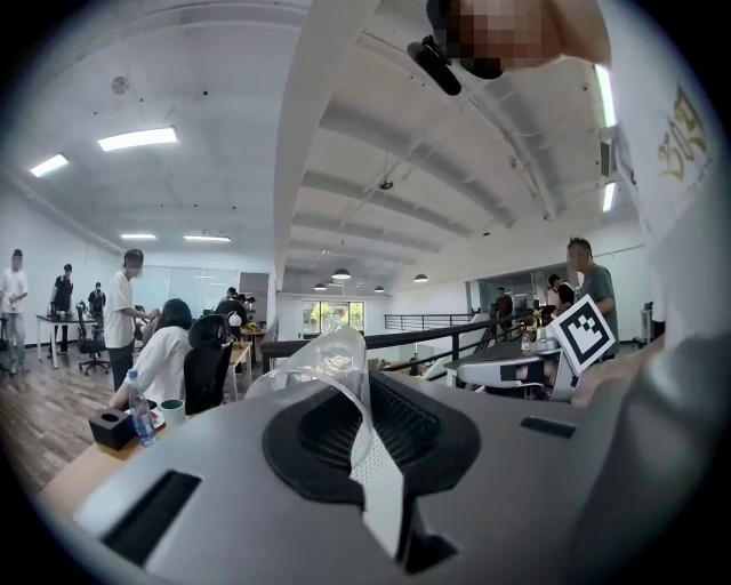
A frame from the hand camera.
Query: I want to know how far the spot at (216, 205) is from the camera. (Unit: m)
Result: Close to 3.129m.
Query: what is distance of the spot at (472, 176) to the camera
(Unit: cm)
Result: Estimated at 262.8cm.
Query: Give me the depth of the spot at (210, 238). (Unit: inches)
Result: Around 122.8in.
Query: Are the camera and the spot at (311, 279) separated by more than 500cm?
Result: yes
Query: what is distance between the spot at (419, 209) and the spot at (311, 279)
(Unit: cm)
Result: That's roughly 415.2cm.
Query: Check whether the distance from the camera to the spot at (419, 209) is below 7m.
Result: yes
